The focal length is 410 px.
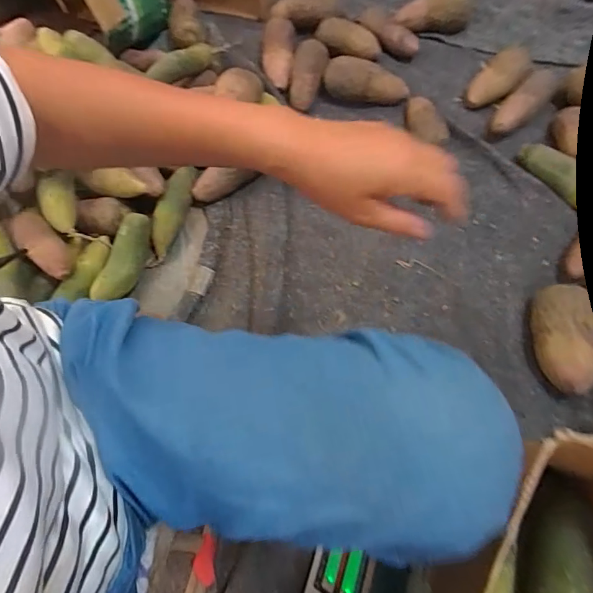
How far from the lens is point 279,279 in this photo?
2.354ft

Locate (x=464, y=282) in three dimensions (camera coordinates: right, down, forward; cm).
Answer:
(29.4, -2.4, 72.7)

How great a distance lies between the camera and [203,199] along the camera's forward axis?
768 mm

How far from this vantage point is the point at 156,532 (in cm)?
43.2

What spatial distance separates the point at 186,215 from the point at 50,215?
229 mm

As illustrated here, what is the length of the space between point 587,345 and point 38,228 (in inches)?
34.88

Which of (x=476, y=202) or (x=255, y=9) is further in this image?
(x=255, y=9)

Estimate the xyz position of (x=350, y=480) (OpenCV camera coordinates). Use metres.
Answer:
(0.026, 0.090, 0.203)

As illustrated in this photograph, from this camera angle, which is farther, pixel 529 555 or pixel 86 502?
pixel 529 555

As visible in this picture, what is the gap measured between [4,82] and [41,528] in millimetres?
255

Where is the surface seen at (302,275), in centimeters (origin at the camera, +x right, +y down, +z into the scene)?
(1.0, -3.8, 73.7)

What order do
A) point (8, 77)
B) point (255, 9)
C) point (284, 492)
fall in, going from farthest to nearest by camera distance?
point (255, 9) → point (8, 77) → point (284, 492)

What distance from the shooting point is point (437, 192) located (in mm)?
290

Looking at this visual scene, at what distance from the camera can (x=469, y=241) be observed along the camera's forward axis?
0.746 meters

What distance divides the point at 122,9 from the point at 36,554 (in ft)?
3.063

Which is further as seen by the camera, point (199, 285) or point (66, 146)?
point (199, 285)

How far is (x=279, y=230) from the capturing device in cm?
75.6

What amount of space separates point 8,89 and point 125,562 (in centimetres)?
33.1

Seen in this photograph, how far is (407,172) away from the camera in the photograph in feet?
0.916

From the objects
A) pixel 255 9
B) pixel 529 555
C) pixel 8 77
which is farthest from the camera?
pixel 255 9

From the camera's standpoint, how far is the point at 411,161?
0.278 meters

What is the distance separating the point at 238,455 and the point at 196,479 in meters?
0.038

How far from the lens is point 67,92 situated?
0.869 feet
